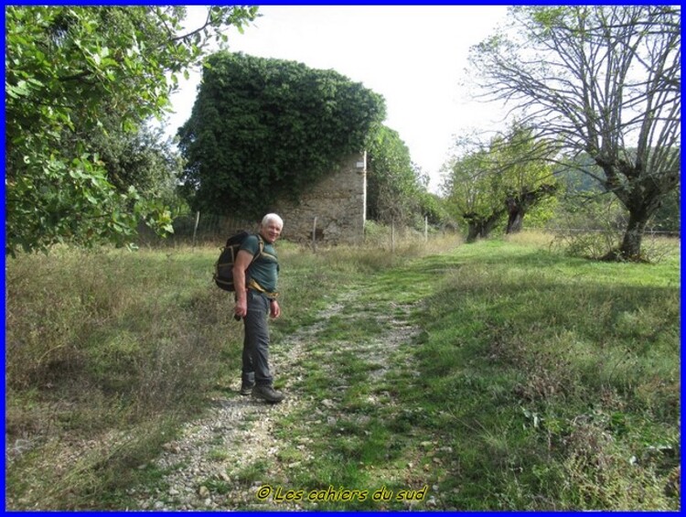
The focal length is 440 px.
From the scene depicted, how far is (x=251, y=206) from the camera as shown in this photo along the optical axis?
21.0 m

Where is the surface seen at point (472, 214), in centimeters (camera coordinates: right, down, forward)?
(1028, -349, 3531)

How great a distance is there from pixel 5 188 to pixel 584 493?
4.45 metres

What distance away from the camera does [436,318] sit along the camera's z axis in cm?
712

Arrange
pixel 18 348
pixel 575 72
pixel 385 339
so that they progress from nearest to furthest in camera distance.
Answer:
pixel 18 348 < pixel 385 339 < pixel 575 72

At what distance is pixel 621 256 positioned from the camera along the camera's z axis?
1425cm

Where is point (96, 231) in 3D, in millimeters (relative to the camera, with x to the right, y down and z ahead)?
(-1979, -220, 3568)

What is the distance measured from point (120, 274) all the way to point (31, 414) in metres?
4.18

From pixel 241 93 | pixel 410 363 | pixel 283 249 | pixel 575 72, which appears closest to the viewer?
pixel 410 363

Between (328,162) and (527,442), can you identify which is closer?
(527,442)

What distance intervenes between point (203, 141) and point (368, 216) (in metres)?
9.83

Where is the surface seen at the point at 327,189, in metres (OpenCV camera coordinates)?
(-0.72, -3.28, 21.25)

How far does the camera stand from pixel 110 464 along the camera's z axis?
3.01m

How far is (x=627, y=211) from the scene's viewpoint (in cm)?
1588

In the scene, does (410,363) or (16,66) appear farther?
(410,363)

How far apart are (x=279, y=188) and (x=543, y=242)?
13113mm

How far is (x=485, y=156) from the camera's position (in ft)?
51.6

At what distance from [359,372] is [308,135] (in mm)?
17006

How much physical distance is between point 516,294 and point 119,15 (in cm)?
1007

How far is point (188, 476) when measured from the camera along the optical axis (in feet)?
10.2

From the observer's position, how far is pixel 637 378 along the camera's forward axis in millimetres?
4031

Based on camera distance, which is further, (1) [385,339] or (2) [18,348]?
(1) [385,339]

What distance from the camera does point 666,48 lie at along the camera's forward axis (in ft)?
29.1
